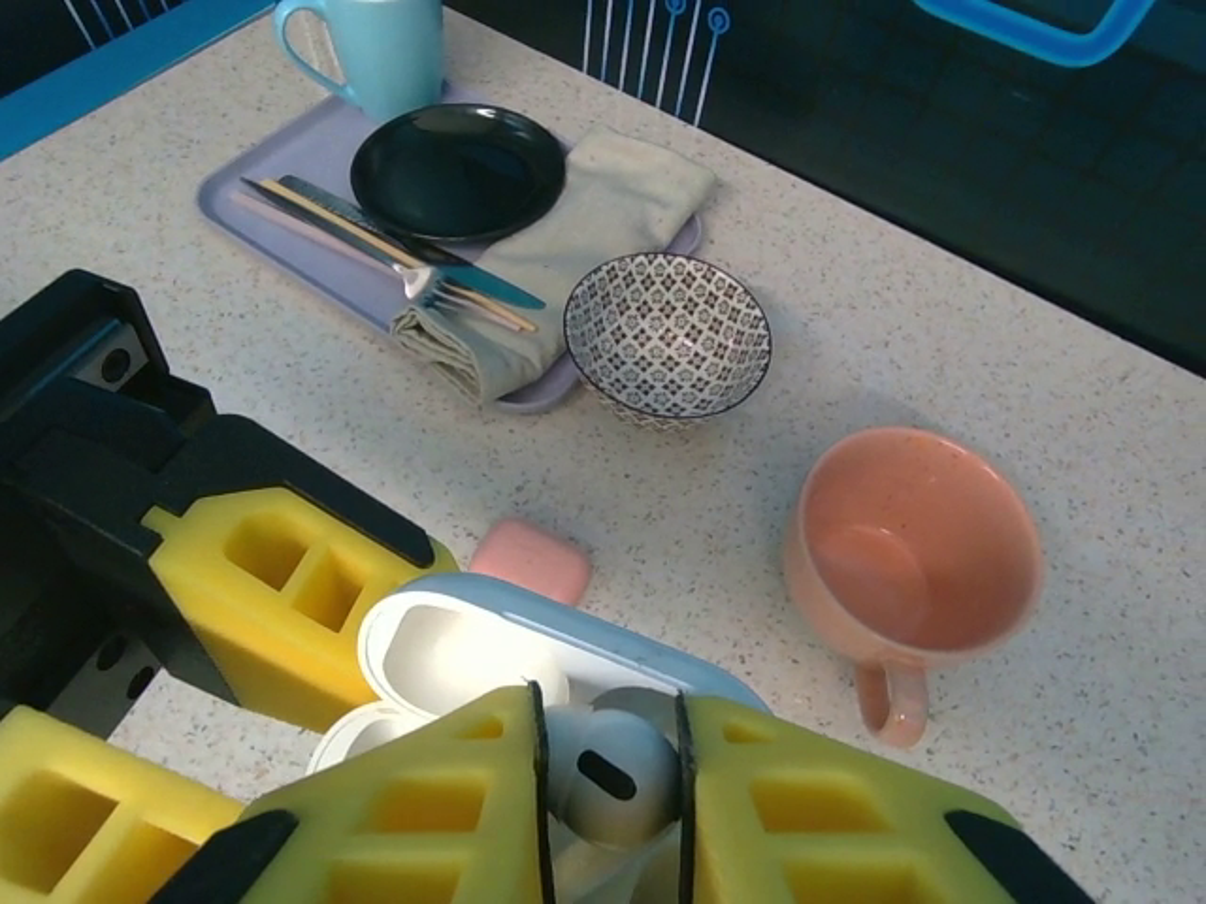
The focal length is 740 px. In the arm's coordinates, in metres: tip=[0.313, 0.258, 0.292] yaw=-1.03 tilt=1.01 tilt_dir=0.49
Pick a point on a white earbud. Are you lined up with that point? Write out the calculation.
White earbud: pixel (613, 776)
Going straight down, the gripper lands at: (616, 733)
Offset right in the image ≈ -0.001 m
Offset up in the image ≈ -0.007 m
Image right, in the arm's axes = (cos(yaw), sin(yaw)) = (cos(-1.03), sin(-1.03)) = (0.515, -0.857)
Image up, in the arm's axes = (-sin(yaw), cos(yaw)) = (0.857, 0.515)
Move = offset right × image right + offset up × image up = -0.001 × (0.515, -0.857) + (-0.007) × (0.857, 0.515) = (-0.007, -0.003) m
Target = tip + move = (0.313, 0.258) + (-0.007, -0.003) = (0.306, 0.255) m
Distance to move = √((-0.007)² + (-0.003)²) = 0.008 m
Lined up (within 0.02 m)? 0.008 < 0.02, so yes
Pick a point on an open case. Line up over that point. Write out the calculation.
Open case: pixel (462, 650)
Going straight down, the gripper lands at: (616, 733)
Offset right in the image ≈ -0.020 m
Offset up in the image ≈ 0.010 m
Image right, in the arm's axes = (cos(yaw), sin(yaw)) = (cos(-1.03), sin(-1.03)) = (0.515, -0.857)
Image up, in the arm's axes = (-sin(yaw), cos(yaw)) = (0.857, 0.515)
Move = offset right × image right + offset up × image up = -0.020 × (0.515, -0.857) + 0.010 × (0.857, 0.515) = (-0.002, 0.022) m
Target = tip + move = (0.313, 0.258) + (-0.002, 0.022) = (0.311, 0.280) m
Distance to move = √((-0.002)² + 0.022²) = 0.022 m
Lined up already (within 0.02 m)? 0.022 ≥ 0.02, so no
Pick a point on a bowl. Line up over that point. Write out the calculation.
Bowl: pixel (669, 338)
Going straight down, the gripper lands at: (616, 733)
Offset right in the image ≈ 0.060 m
Offset up in the image ≈ 0.290 m
Image right, in the arm's axes = (cos(yaw), sin(yaw)) = (cos(-1.03), sin(-1.03)) = (0.515, -0.857)
Image up, in the arm's axes = (-sin(yaw), cos(yaw)) = (0.857, 0.515)
Move = offset right × image right + offset up × image up = 0.060 × (0.515, -0.857) + 0.290 × (0.857, 0.515) = (0.279, 0.098) m
Target = tip + move = (0.313, 0.258) + (0.279, 0.098) = (0.592, 0.356) m
Distance to move = √(0.279² + 0.098²) = 0.296 m
Lined up already (within 0.02 m)? 0.296 ≥ 0.02, so no
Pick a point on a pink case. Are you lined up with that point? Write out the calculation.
Pink case: pixel (530, 558)
Going straight down, the gripper lands at: (616, 733)
Offset right in the image ≈ -0.020 m
Offset up in the image ≈ 0.137 m
Image right, in the arm's axes = (cos(yaw), sin(yaw)) = (cos(-1.03), sin(-1.03)) = (0.515, -0.857)
Image up, in the arm's axes = (-sin(yaw), cos(yaw)) = (0.857, 0.515)
Move = offset right × image right + offset up × image up = -0.020 × (0.515, -0.857) + 0.137 × (0.857, 0.515) = (0.107, 0.088) m
Target = tip + move = (0.313, 0.258) + (0.107, 0.088) = (0.420, 0.346) m
Distance to move = √(0.107² + 0.088²) = 0.139 m
Lined up (within 0.02 m)? 0.139 ≥ 0.02, so no
